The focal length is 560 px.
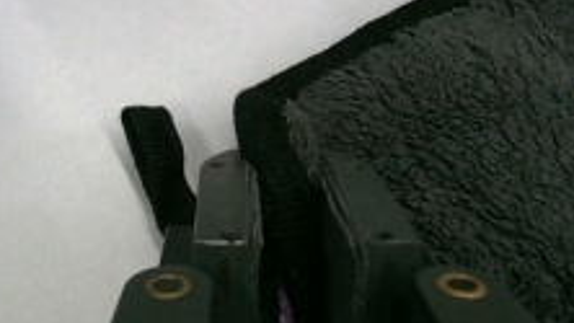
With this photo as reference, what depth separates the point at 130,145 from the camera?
0.406ft

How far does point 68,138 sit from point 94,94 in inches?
0.52

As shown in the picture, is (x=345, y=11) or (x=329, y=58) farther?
(x=345, y=11)

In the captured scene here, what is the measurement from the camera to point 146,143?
11.4 cm

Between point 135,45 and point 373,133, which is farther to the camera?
point 135,45

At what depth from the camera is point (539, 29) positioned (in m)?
0.121

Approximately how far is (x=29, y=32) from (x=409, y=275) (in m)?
0.112

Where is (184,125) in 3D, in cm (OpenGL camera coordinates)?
(-2.4, 0.9, -13.1)

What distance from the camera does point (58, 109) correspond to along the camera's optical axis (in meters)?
0.127

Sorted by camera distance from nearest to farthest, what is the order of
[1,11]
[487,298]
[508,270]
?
[487,298] < [508,270] < [1,11]

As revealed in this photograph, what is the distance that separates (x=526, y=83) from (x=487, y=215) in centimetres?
2.9

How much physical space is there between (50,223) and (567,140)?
0.102 meters

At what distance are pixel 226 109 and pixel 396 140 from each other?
49 millimetres

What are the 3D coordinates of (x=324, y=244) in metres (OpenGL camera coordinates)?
(0.005, -0.013, -0.087)

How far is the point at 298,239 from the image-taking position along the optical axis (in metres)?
0.088

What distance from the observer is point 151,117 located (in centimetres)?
12.4

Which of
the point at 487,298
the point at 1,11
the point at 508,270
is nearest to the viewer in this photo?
the point at 487,298

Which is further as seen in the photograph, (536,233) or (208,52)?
(208,52)

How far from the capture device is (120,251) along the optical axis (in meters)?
0.115

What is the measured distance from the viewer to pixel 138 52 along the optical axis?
0.453 feet

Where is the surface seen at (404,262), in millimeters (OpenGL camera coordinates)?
(15, -13, -72)

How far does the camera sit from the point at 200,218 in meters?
0.079
